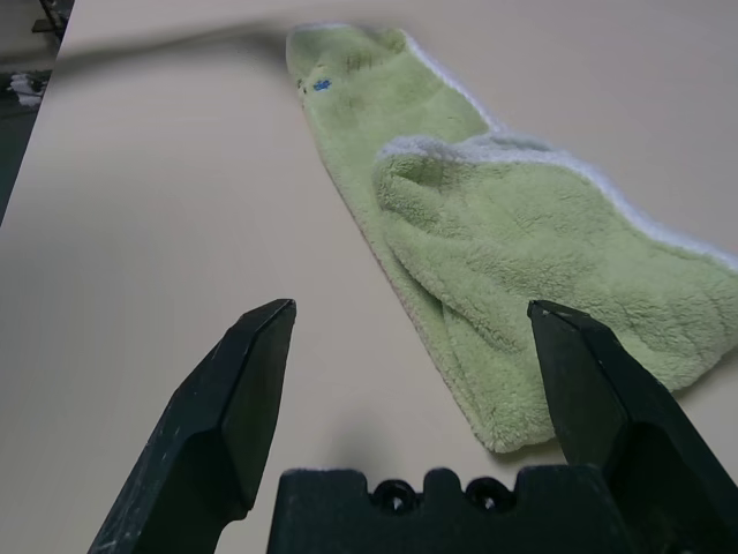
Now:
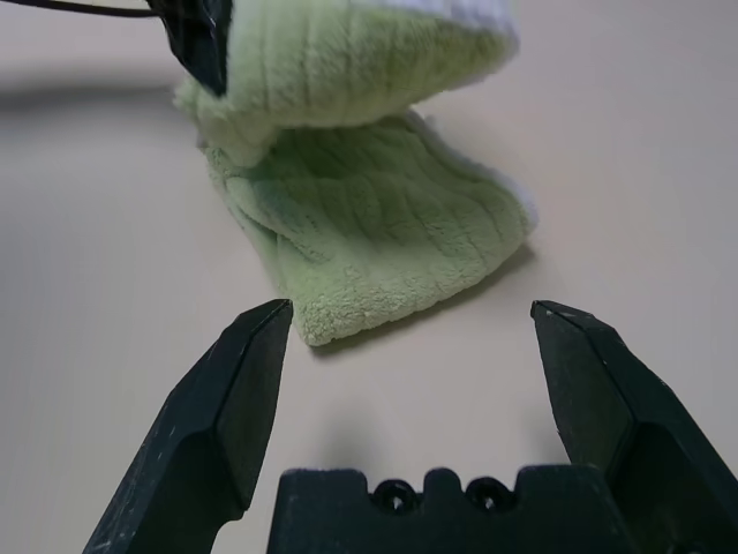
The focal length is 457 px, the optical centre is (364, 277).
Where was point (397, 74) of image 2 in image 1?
moved
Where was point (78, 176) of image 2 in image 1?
[144, 173]
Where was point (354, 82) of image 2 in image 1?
moved
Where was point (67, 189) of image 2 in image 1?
[133, 186]
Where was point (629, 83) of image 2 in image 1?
[689, 64]
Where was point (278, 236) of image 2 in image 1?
moved
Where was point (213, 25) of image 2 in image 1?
moved
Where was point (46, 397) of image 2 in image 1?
[115, 367]
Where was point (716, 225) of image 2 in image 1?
out of view
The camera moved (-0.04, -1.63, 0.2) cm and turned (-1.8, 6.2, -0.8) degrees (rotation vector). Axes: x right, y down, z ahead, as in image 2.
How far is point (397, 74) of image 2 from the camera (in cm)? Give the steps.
Same point in image 1: it moved, so can't triangulate
Depth ≈ 15.5 cm
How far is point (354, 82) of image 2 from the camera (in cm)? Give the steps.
Same point in image 1: it moved, so can't triangulate
Depth ≈ 15.4 cm
